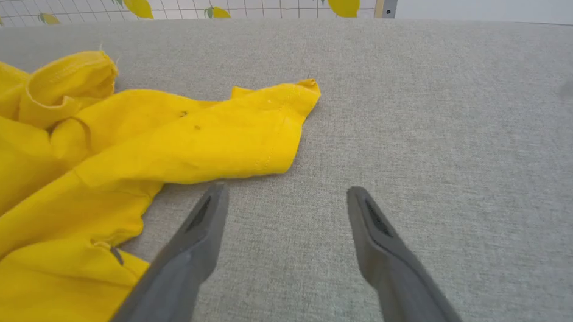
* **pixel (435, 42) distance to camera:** 0.275 m
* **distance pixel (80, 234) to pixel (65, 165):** 0.038 m
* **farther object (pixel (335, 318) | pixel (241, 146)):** Pixel (241, 146)
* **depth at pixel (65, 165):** 0.152 m
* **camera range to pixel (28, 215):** 0.133 m
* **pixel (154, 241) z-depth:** 0.150 m
